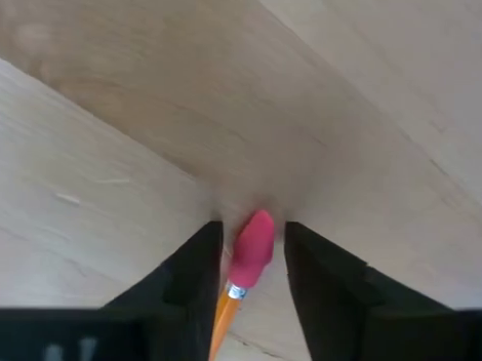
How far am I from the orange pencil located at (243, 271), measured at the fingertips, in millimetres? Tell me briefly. The distance from the fingertips to the orange pencil located at (243, 271) is 12 mm.
